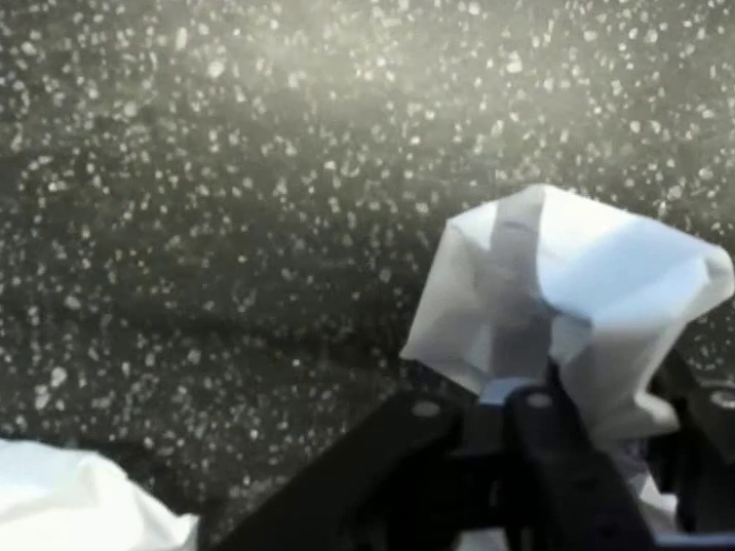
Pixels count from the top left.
From the camera's viewpoint, the farther of the crumpled paper located at (572,285) and the spot at (50,422) is the spot at (50,422).
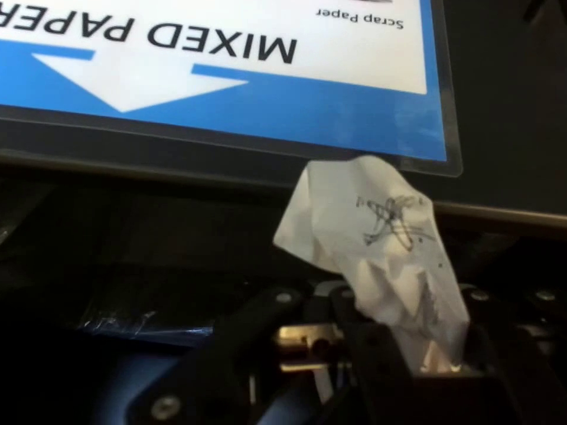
From the camera's viewpoint, the farther of the spot at (512,329) and the dark pen scribble located at (392,216) is the dark pen scribble located at (392,216).
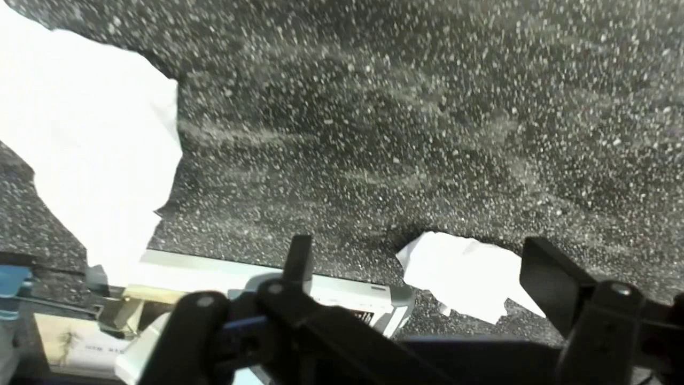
From the camera's viewpoint, the farther of the spot at (337,274) and the smaller paper located at (460,272) is the spot at (337,274).
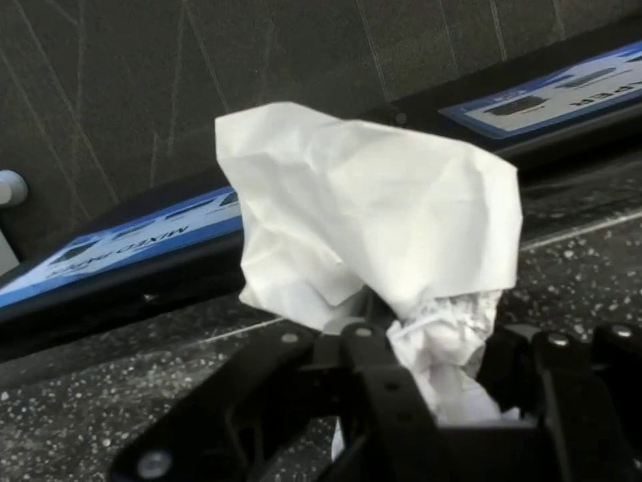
From the camera's viewpoint, the farther of the spot at (1,117) and the held paper located at (376,201) is the spot at (1,117).
